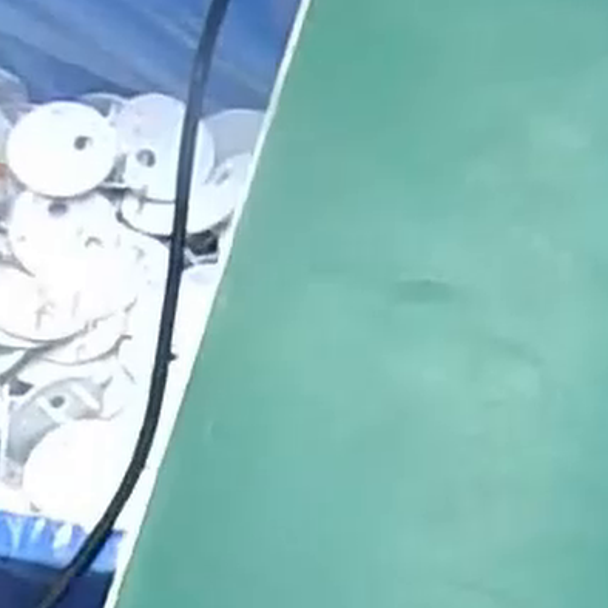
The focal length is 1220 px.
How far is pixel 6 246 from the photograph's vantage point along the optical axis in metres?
0.755

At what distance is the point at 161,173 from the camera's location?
0.771 metres

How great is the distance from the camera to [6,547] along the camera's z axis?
42.3 centimetres

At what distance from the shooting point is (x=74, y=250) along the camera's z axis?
2.504ft

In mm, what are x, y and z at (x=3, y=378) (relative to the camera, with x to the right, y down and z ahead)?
(-169, 44, 722)

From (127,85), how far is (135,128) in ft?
0.083

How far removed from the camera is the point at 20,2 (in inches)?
28.44

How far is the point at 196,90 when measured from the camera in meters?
0.425

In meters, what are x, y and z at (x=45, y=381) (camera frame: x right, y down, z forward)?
(-0.148, 0.046, 0.732)

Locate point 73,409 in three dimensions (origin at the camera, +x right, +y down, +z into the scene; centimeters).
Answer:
(-13.2, 6.2, 72.5)

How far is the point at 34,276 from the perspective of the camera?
2.489 ft

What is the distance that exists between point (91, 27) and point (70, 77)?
4.1 centimetres

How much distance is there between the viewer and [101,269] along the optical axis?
2.516 feet

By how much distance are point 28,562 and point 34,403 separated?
0.970 feet

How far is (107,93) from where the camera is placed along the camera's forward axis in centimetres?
76.0
